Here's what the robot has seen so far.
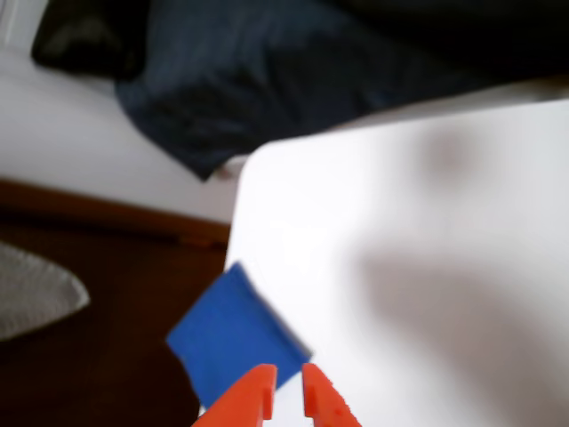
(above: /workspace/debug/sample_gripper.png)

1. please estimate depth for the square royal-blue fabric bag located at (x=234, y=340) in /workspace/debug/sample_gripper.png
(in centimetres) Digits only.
22.3
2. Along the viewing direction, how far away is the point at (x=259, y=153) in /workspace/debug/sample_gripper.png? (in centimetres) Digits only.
24.6
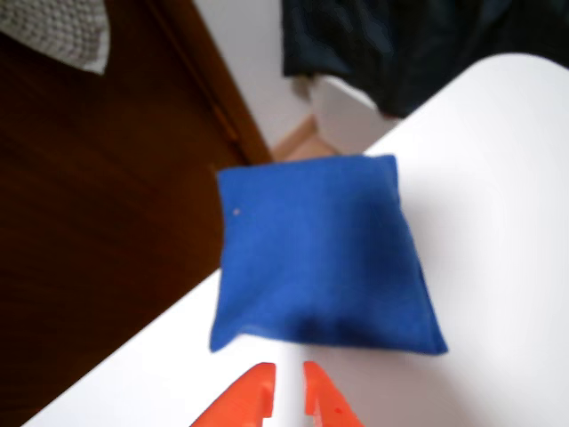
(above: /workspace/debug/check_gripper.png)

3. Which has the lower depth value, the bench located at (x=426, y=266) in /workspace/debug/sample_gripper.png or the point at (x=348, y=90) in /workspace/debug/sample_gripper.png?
bench located at (x=426, y=266) in /workspace/debug/sample_gripper.png
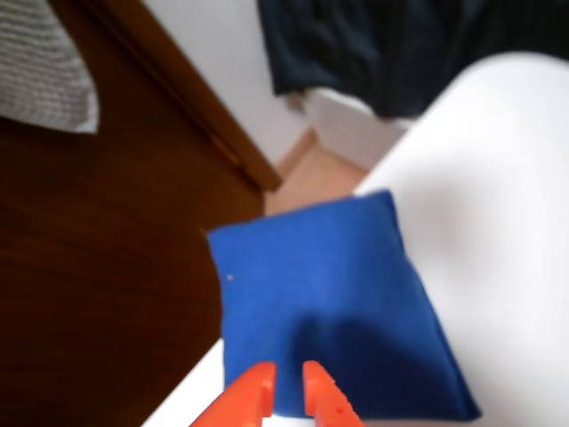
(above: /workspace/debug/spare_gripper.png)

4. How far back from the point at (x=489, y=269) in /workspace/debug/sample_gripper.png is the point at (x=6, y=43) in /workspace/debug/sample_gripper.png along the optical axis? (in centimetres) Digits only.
35.6
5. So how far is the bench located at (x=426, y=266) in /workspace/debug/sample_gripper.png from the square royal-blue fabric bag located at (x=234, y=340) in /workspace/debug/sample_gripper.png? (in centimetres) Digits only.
14.1
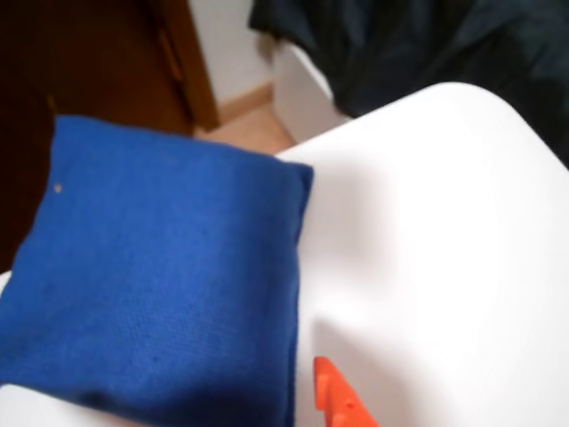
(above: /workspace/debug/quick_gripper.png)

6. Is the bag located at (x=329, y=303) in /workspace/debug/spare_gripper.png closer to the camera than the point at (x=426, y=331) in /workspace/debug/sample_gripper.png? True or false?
True
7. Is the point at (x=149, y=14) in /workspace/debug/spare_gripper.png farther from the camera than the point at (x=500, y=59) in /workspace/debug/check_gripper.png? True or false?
True
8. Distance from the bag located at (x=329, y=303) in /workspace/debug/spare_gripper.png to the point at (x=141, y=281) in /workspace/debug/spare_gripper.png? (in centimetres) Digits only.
42.0
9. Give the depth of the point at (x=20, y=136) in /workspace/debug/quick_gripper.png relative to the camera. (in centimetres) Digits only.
39.4
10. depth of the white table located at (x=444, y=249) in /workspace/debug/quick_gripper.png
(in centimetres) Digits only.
11.5
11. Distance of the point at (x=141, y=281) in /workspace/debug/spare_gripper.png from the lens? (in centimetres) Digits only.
47.7
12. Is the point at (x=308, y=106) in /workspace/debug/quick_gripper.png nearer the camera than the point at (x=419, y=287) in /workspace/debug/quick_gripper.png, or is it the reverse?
point at (x=419, y=287) in /workspace/debug/quick_gripper.png
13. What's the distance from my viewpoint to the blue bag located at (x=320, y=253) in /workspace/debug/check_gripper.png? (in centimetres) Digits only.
14.4
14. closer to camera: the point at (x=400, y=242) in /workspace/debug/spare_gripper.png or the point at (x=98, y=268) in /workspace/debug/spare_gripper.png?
point at (x=400, y=242) in /workspace/debug/spare_gripper.png
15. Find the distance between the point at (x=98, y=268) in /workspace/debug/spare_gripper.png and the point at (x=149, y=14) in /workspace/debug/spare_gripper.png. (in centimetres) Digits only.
38.4
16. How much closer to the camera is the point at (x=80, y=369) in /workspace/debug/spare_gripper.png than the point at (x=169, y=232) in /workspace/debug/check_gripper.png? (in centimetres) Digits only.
19.6
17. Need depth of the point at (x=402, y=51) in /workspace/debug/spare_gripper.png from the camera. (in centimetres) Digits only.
38.0
